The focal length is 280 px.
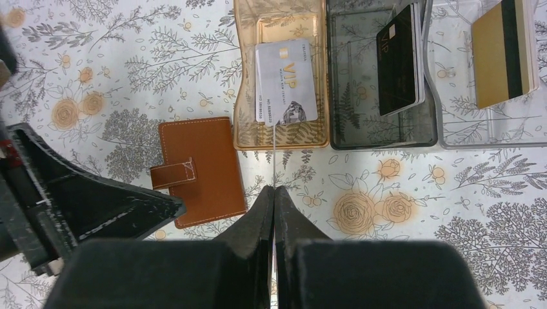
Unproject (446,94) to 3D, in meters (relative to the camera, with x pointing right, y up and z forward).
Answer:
(0.166, 0.062, 0.271)

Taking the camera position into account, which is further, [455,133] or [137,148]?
[137,148]

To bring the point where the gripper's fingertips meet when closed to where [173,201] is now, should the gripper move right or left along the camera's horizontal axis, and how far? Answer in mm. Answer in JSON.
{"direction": "left", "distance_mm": 82}

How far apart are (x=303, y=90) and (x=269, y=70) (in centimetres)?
4.2

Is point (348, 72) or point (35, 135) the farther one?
point (348, 72)

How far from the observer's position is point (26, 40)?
0.365 meters

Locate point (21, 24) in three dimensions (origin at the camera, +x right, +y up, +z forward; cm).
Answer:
(-33.9, 17.7, 36.9)

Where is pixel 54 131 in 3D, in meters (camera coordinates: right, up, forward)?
(-0.280, 0.034, 0.348)

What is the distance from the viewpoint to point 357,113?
0.284 m

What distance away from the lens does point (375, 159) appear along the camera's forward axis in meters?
0.278

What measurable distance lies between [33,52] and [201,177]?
1.000 feet

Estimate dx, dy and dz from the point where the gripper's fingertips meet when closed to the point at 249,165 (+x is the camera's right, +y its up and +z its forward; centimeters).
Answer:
(-2.8, 1.0, 15.1)

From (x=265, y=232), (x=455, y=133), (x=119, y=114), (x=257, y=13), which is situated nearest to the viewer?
(x=265, y=232)

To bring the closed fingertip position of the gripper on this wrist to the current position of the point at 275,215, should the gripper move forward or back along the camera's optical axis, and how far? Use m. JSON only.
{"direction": "back", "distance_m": 0.048}

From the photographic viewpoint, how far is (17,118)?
1.179ft

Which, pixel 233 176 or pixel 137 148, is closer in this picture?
pixel 233 176

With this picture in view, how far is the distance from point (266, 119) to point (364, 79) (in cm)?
10.9

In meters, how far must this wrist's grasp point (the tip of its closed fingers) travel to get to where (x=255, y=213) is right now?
0.048

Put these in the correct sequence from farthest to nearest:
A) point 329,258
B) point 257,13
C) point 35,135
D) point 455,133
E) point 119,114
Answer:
point 119,114, point 257,13, point 455,133, point 35,135, point 329,258

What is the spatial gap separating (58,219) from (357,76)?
0.275 metres

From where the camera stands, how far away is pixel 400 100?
245 millimetres

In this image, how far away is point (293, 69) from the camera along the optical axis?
0.948 ft

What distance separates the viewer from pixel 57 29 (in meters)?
0.358

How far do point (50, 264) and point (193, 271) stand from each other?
20.1cm

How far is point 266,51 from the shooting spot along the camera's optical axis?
0.296 m

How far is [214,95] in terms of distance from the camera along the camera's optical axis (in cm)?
31.3
